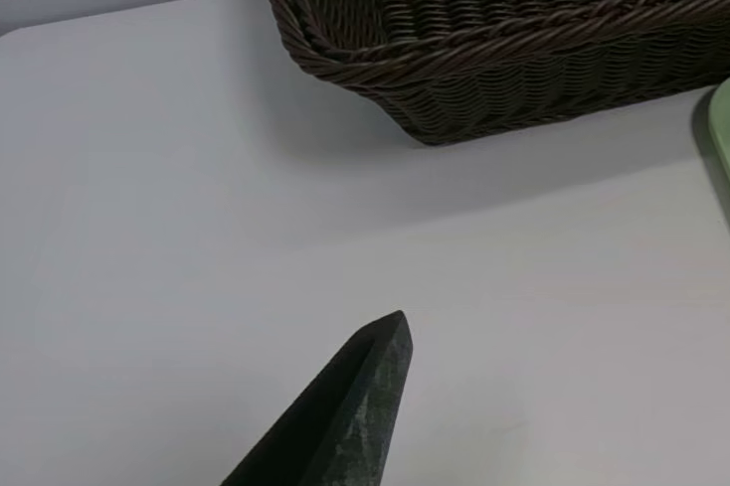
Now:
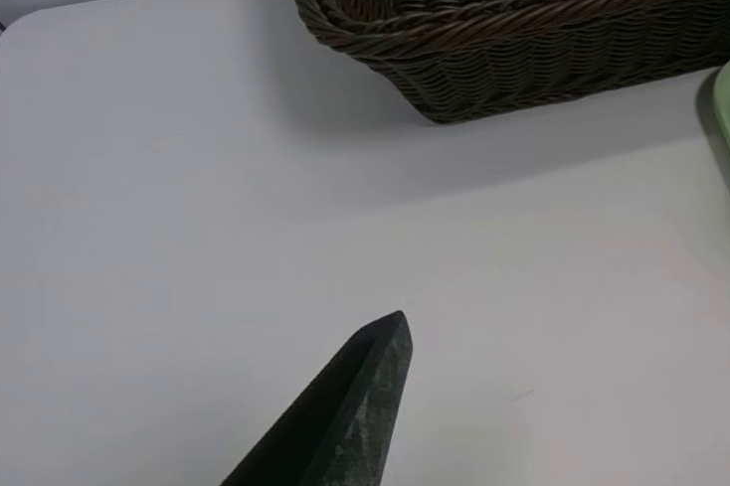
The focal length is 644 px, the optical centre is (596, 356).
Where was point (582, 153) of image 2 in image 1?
[575, 176]
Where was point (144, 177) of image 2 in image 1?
[128, 202]
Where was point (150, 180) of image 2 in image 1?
[134, 205]
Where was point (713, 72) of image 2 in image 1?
[708, 91]
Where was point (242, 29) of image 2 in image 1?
[228, 48]
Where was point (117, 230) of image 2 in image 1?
[101, 257]
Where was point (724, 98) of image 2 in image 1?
[719, 119]
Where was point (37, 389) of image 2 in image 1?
[18, 423]
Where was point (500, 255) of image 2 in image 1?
[492, 282]
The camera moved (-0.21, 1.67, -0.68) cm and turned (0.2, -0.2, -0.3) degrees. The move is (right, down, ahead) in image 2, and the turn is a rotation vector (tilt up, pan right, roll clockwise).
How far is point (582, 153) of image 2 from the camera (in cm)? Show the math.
Match in image 1: (575, 176)
Lens distortion: small
With the camera's turn undone = (575, 176) rotated by (-0.2, 0.2, 0.3) degrees = (578, 178)
Parallax in y = 178 - 153 = 25 px
Pixels from centre = 178 - 356 = -178 px
Depth = (focal length * move down - pixels from centre * move ahead) / parallax = (644 * 1.67 - (-178) * (-0.68)) / 25 = (1075.48 - 121.04) / 25 = 954.44 / 25 = 38.2 cm
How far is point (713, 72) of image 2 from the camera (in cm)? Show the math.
Match in image 1: (708, 91)
Lens distortion: small
With the camera's turn undone = (708, 91) rotated by (-0.2, 0.2, 0.3) degrees = (712, 94)
Parallax in y = 94 - 72 = 22 px
Pixels from centre = 94 - 356 = -262 px
Depth = (focal length * move down - pixels from centre * move ahead) / parallax = (644 * 1.67 - (-262) * (-0.68)) / 22 = (1075.48 - 178.16) / 22 = 897.32 / 22 = 40.8 cm
